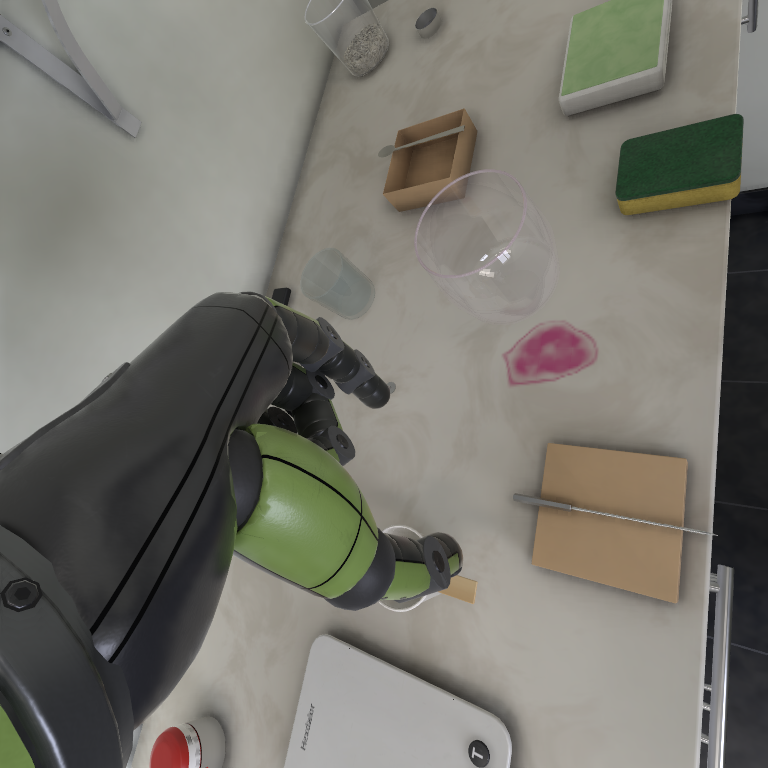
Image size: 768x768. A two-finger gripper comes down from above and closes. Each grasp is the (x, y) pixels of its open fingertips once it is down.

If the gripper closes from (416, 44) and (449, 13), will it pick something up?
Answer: Yes

